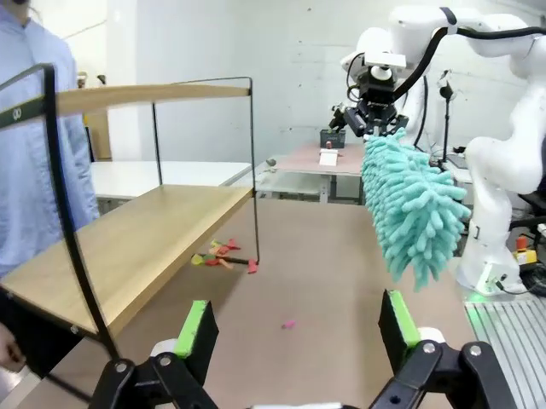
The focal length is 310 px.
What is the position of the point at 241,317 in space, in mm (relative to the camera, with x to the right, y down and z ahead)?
(-51, 171, 469)

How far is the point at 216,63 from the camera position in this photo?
9.053 feet

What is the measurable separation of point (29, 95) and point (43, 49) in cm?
13.1

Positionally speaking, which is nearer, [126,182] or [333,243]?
[333,243]

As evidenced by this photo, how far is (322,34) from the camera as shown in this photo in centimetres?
298.0

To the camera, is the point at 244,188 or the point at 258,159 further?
the point at 258,159

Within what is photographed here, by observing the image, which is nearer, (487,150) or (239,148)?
(487,150)

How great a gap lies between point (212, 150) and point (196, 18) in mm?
1267

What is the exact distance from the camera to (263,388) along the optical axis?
33.8 centimetres

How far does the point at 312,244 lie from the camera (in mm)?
696

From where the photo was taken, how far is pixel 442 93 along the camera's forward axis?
1.902 metres

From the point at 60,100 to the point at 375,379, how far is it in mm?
438

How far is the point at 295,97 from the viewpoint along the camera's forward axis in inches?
129.06

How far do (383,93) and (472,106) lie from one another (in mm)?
3225

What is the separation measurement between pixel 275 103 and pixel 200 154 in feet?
3.864

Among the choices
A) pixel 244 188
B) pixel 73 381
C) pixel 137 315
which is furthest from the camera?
pixel 244 188

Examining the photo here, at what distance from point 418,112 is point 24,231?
181.0 centimetres

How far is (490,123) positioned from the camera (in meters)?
2.855

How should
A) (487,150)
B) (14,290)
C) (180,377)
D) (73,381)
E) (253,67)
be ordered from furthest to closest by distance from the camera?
1. (253,67)
2. (487,150)
3. (73,381)
4. (14,290)
5. (180,377)

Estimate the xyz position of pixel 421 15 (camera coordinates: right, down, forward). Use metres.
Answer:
(0.285, -0.374, 0.465)

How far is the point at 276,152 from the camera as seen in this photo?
11.568 feet

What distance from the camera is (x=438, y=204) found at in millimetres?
211

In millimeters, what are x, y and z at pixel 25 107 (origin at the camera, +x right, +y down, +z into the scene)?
(-162, -67, 147)
